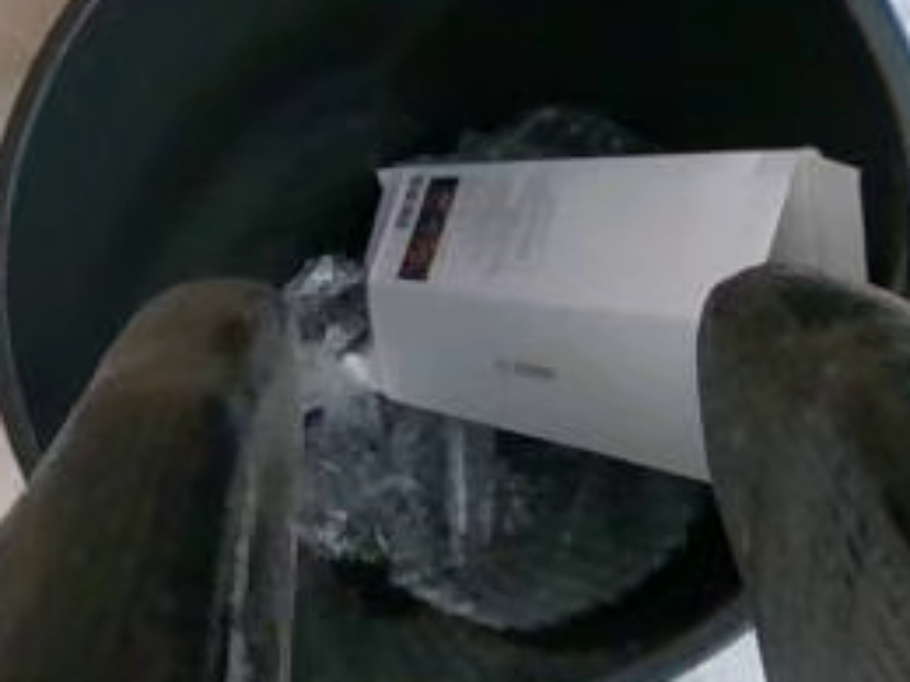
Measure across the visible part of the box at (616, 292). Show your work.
Physical size ~ 11.5 cm
Edges: (611, 157), (623, 458)
Apparent size = sqrt((623 - 611)**2 + (458 - 157)**2) = 301 px
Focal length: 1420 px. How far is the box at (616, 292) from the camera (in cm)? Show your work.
Distance from the camera = focal length * physical size / apparent size = 1420 * 11.5 / 301 = 54.3 cm
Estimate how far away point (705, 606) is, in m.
0.449
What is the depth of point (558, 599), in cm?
58.2
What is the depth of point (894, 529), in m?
0.067
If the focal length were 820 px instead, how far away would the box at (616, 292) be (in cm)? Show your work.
Distance from the camera = focal length * physical size / apparent size = 820 * 11.5 / 301 = 31.3 cm
